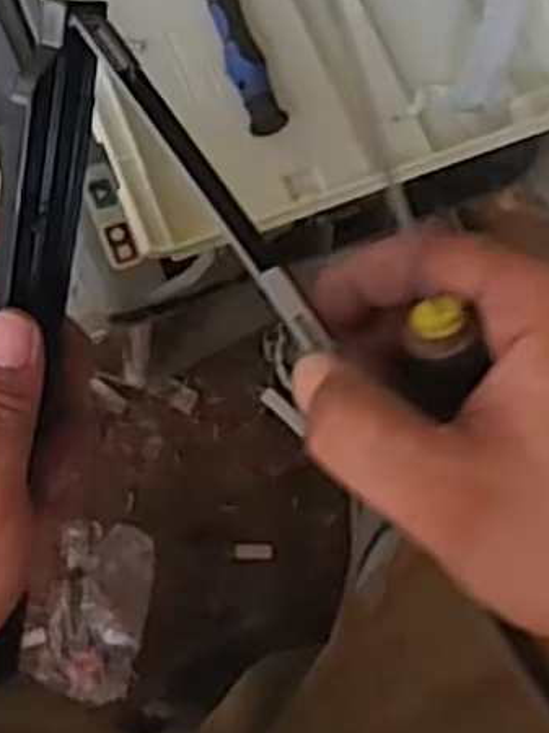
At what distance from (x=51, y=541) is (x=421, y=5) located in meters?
0.564

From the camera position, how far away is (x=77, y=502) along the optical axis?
922 millimetres

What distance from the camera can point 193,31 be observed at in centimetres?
47.4

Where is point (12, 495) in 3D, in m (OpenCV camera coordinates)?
(-0.075, 0.037, 0.305)

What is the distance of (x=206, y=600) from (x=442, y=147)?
0.526m

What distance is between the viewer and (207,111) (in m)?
0.474

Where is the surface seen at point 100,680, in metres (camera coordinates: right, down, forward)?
(-0.140, 0.245, 0.873)

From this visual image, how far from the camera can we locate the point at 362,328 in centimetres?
29.4

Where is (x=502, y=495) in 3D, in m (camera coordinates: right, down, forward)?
(0.050, 0.028, 0.252)

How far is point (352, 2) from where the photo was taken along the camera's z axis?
0.508 metres

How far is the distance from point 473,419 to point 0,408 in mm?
129

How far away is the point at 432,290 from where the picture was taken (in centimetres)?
27.2

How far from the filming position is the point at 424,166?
494 mm

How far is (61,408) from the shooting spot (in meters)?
0.341

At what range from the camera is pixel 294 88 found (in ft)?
1.580
